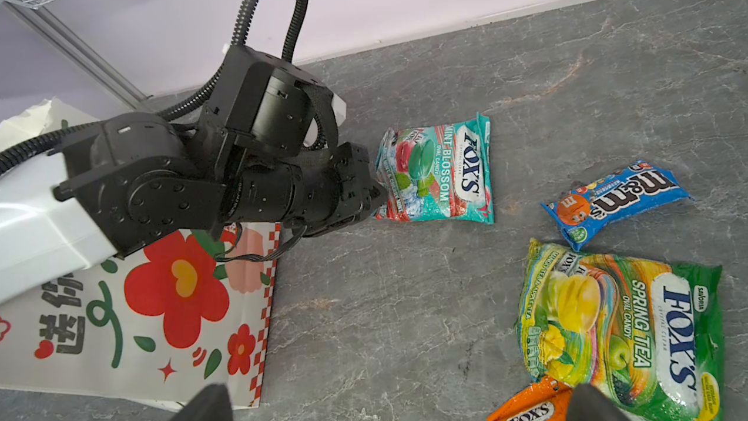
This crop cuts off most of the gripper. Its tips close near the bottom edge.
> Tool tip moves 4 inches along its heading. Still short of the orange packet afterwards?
Yep.
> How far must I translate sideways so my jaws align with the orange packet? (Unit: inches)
right: 4.3
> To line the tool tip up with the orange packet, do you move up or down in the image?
down
